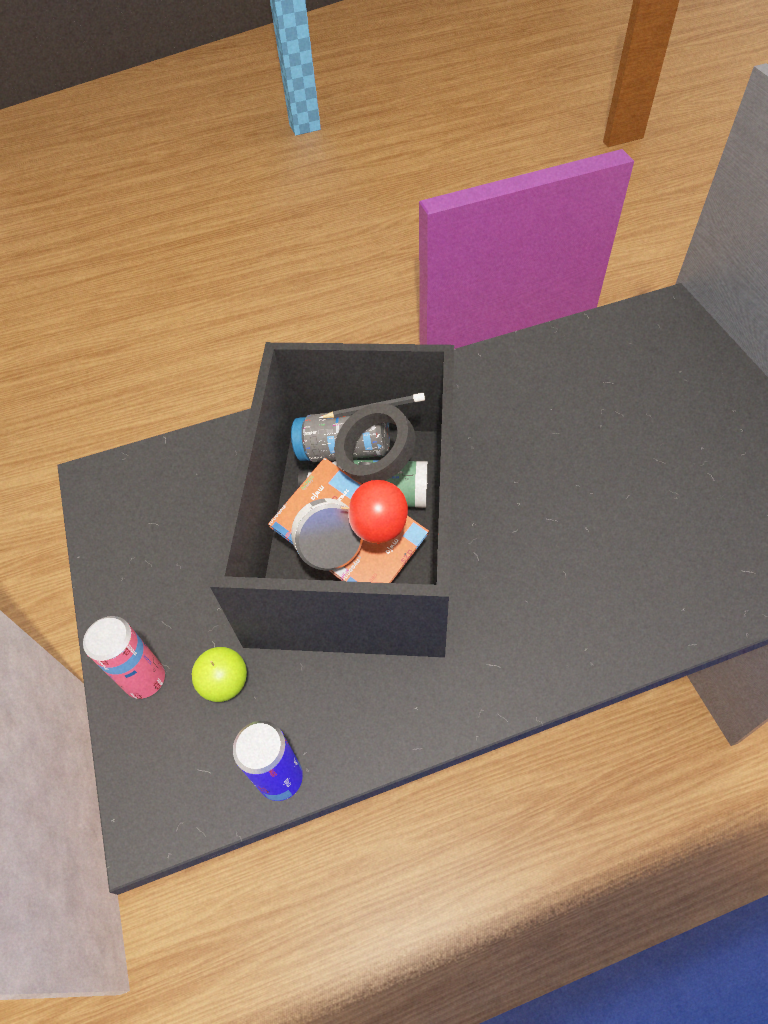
I'd like to know the distance between the can seen at x=268, y=760 and the jar seen at x=323, y=436.
A: 78 cm
B: 248 cm
C: 44 cm
D: 139 cm
C: 44 cm
is the can seen at x=268, y=760 behind the spot at pixel x=434, y=575 depth-wise
A: No
B: Yes
A: No
Depth of the spot at pixel x=308, y=537 from the viewer?
A: 85 cm
B: 159 cm
A: 85 cm
Distance of the jar seen at x=323, y=436 from the lens?
A: 51 cm
B: 97 cm
C: 27 cm
D: 183 cm
B: 97 cm
